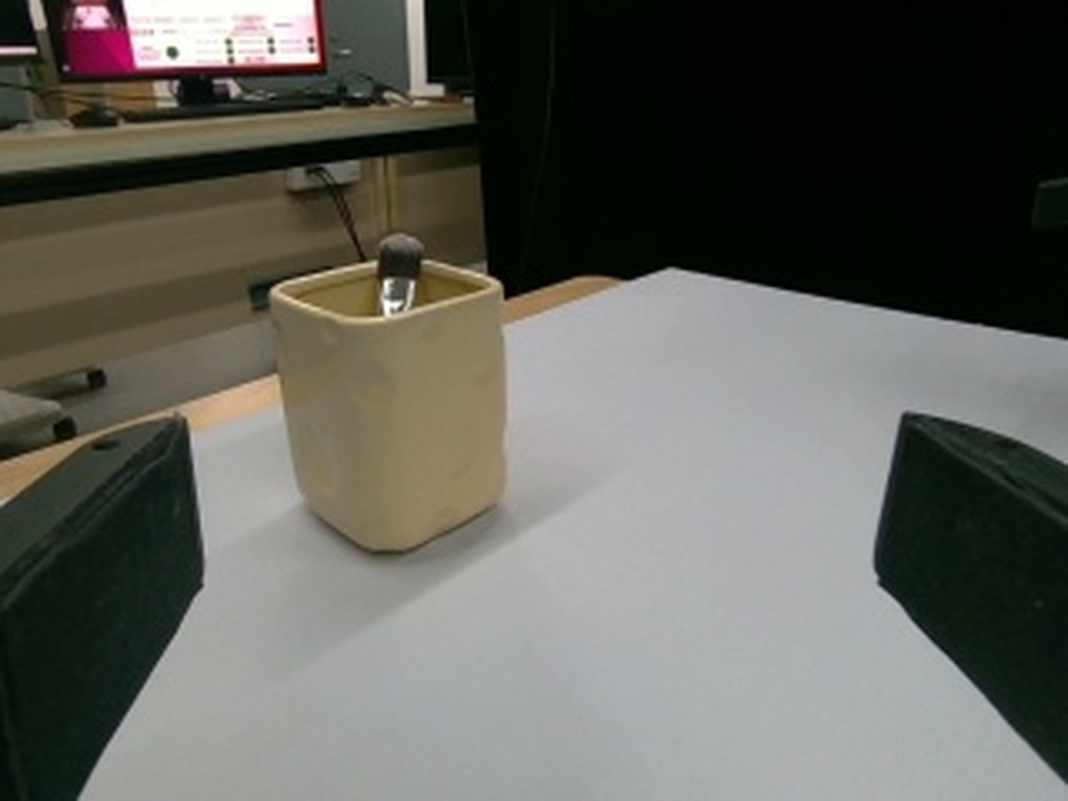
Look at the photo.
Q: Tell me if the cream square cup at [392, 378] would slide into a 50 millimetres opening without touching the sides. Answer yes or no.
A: No.
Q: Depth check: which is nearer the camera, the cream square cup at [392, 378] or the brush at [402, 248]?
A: The cream square cup.
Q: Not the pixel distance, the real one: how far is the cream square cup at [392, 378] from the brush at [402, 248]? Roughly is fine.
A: 0.09 metres.
